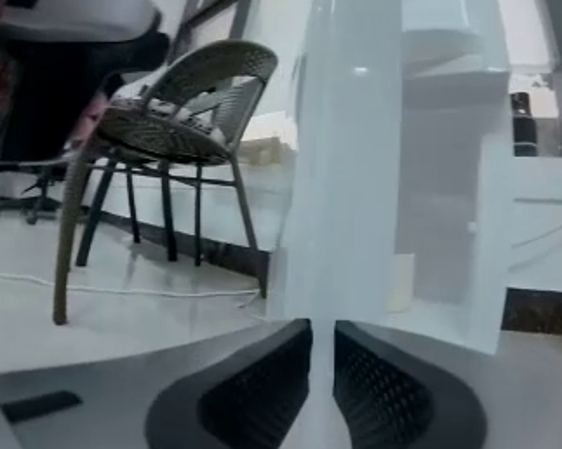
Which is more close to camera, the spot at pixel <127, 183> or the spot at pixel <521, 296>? Going with the spot at pixel <521, 296>.
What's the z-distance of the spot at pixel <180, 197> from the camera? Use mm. Estimated at 1212 millimeters.
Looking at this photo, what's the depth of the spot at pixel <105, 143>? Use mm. Maybe 669 millimeters.
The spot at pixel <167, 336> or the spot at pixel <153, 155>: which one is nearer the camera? The spot at pixel <167, 336>.
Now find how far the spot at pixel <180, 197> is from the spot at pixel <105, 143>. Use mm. It's about 552 millimeters.
